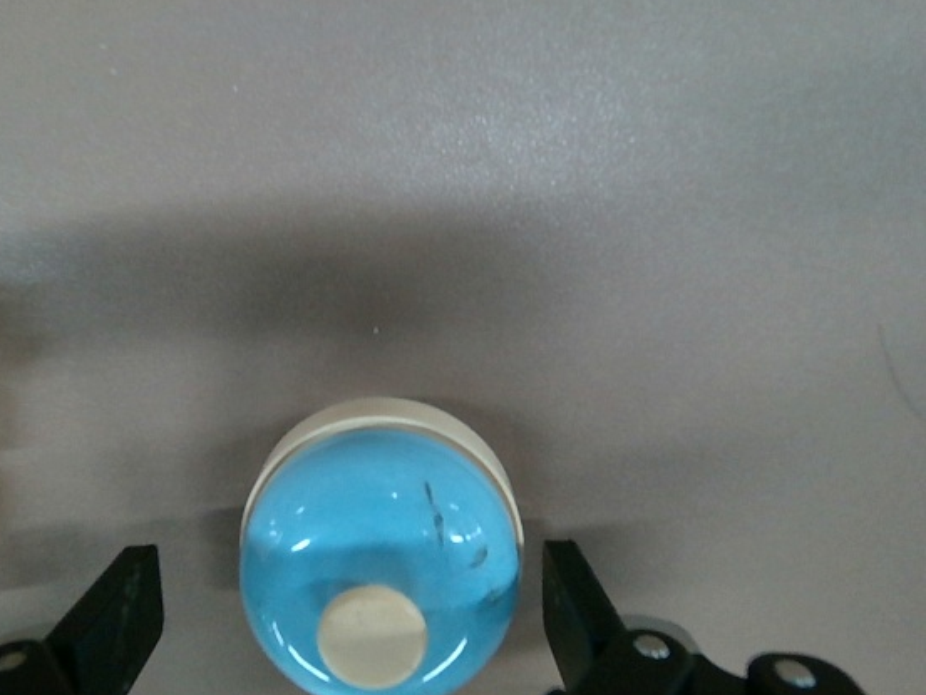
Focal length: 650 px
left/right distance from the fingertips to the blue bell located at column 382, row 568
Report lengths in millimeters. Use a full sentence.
Relative to the jaws, the side-to-side position of the blue bell located at column 382, row 568 is 8 millimetres right.

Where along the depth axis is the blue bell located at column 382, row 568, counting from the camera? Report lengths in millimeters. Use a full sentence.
Seen from the camera, the blue bell located at column 382, row 568 lies at a depth of 120 millimetres.

